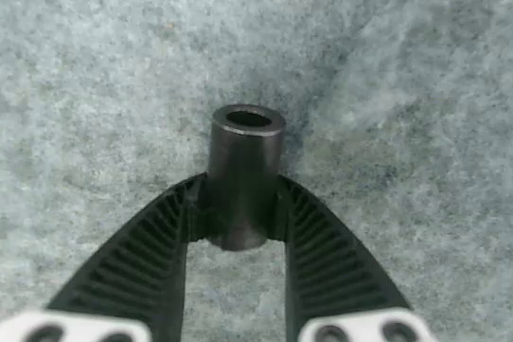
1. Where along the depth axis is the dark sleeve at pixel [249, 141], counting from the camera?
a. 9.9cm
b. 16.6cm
a. 9.9cm
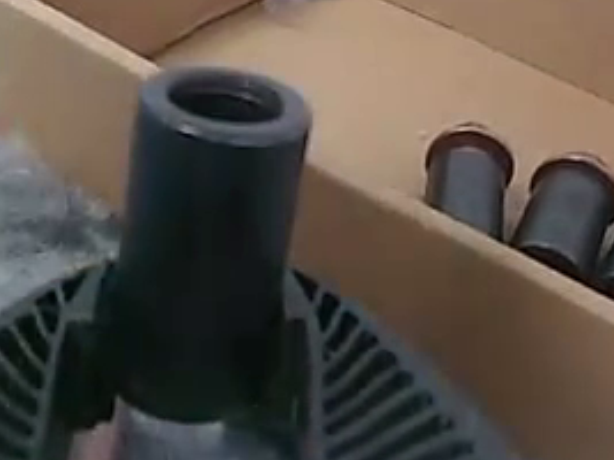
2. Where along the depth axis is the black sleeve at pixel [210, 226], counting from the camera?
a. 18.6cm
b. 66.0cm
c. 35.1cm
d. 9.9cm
d. 9.9cm
